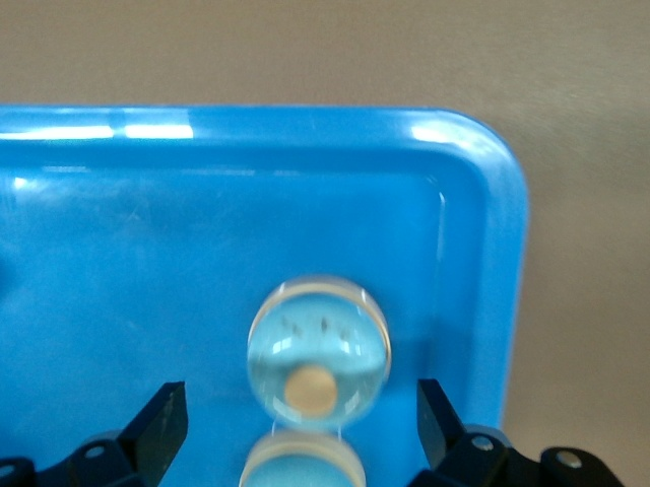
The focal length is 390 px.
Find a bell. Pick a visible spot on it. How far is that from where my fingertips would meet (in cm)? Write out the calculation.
Where the fingertips would meet: at (301, 388), depth ≈ 16.4 cm
Bell: at (319, 350), depth ≈ 14.7 cm
Ahead = object depth - fingertip depth = 14.7 - 16.4 = -1.7 cm
Right of the fingertips ≈ 0.8 cm
Down from the fingertips ≈ -2.0 cm
Total distance = sqrt(ahead^2 + right^2 + down^2) = sqrt((-1.7)^2 + 0.8^2 + (-2.0)^2) = 2.7 cm
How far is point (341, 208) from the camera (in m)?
0.172
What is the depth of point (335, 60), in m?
0.163
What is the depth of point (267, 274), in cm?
18.2
